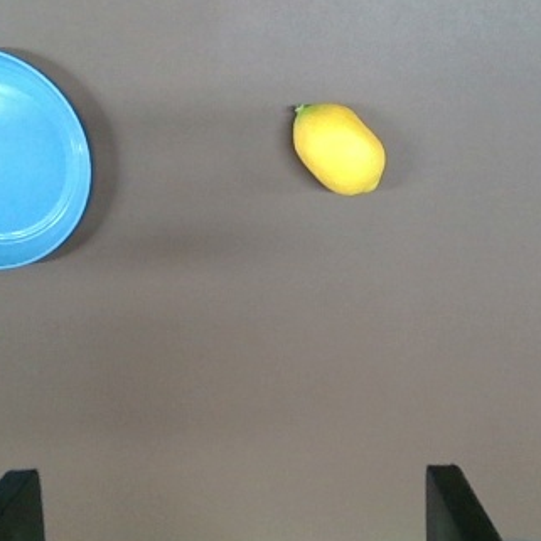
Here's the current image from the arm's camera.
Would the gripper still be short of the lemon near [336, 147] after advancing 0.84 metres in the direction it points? no
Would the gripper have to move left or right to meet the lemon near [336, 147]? right
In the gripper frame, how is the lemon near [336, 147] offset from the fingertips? 0.061 metres to the right, then 0.091 metres up, then 0.382 metres forward
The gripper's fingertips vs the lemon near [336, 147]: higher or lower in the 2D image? lower
